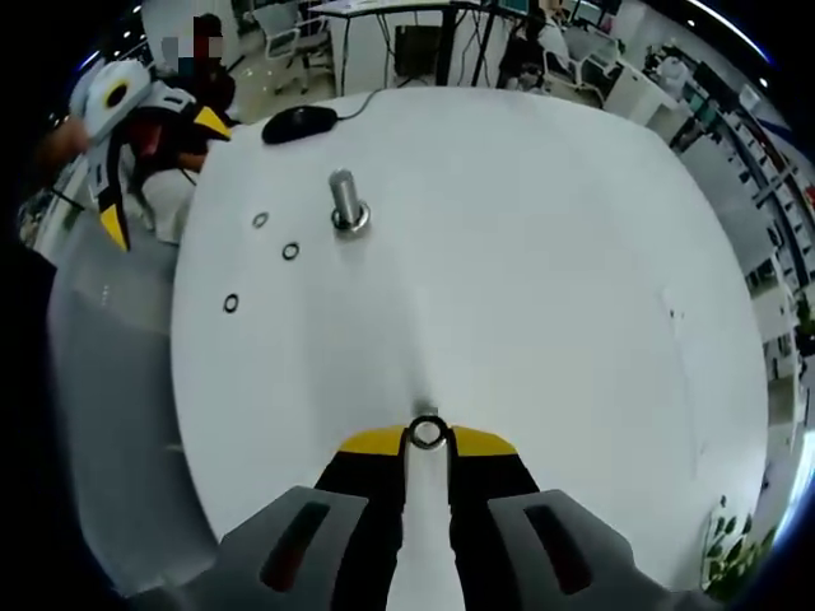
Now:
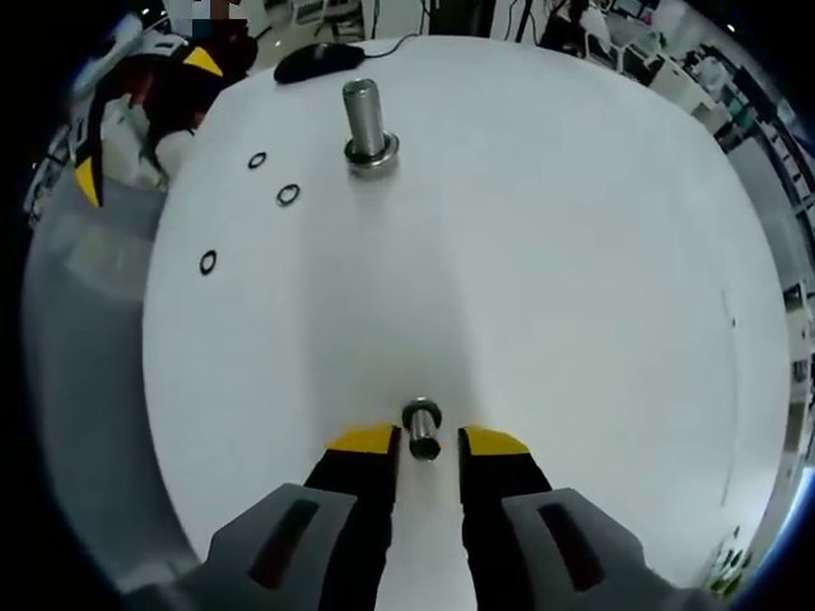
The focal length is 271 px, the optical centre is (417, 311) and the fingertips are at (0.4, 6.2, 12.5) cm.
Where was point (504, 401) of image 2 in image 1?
[479, 402]
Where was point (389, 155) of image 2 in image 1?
[364, 221]
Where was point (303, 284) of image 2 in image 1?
[309, 320]
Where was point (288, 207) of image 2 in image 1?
[291, 262]
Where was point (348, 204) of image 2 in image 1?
[337, 260]
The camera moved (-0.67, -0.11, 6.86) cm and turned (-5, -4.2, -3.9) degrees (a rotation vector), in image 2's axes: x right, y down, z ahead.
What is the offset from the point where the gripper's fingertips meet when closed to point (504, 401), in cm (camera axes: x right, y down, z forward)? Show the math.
Match in image 1: (479, 402)
Lens distortion: too large to triangulate
Estimated depth ≈ 13.4 cm
Right of the camera ≈ 4.7 cm
Down from the camera ≈ 4.8 cm
Offset = (right, down, depth) − fingertips = (4.7, 4.8, 13.4) − (0.4, 6.2, 12.5) = (4.3, -1.4, 0.9) cm
Between the fingers? maybe
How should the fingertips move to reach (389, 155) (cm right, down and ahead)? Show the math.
Match in image 1: (364, 221)
Lens distortion: too large to triangulate
Estimated depth ≈ 15.0 cm
Right of the camera ≈ -1.8 cm
Down from the camera ≈ -9.8 cm
Offset = (right, down, depth) − fingertips = (-1.8, -9.8, 15.0) − (0.4, 6.2, 12.5) = (-2.2, -16.0, 2.5) cm
Between the fingers? no
